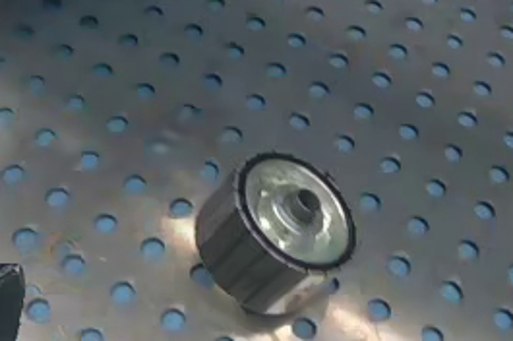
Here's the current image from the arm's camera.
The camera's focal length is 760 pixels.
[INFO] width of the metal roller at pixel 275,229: 0.042 metres
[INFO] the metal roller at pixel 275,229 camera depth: 0.198 metres
